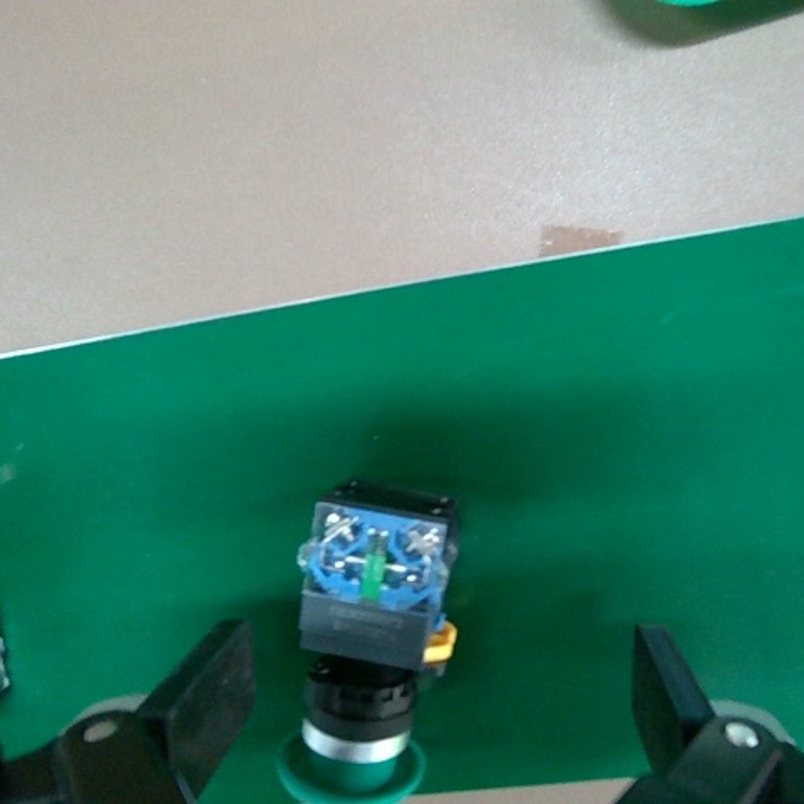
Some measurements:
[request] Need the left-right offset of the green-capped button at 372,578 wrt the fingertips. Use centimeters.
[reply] 1.8 centimeters left
